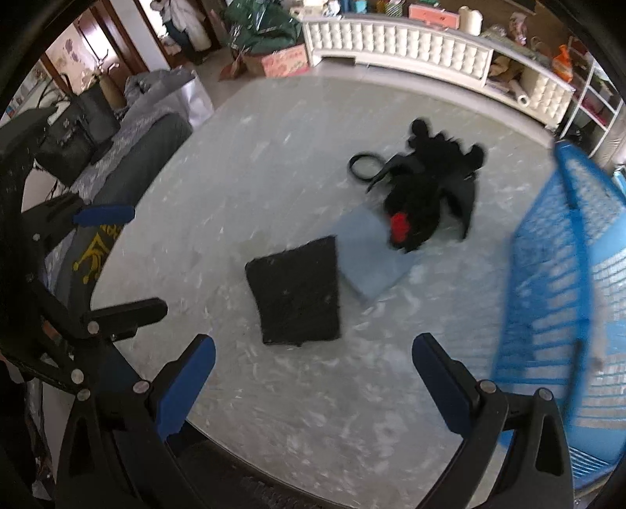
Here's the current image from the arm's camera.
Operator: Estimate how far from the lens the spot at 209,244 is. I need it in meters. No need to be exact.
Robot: 0.24 m
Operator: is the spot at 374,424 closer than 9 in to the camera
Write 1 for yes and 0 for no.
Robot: 1
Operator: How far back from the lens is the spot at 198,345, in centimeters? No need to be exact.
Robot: 9 cm
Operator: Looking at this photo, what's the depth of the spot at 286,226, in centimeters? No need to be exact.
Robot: 23 cm
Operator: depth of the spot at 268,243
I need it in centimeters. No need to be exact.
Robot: 23 cm
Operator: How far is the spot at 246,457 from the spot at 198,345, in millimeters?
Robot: 151 mm
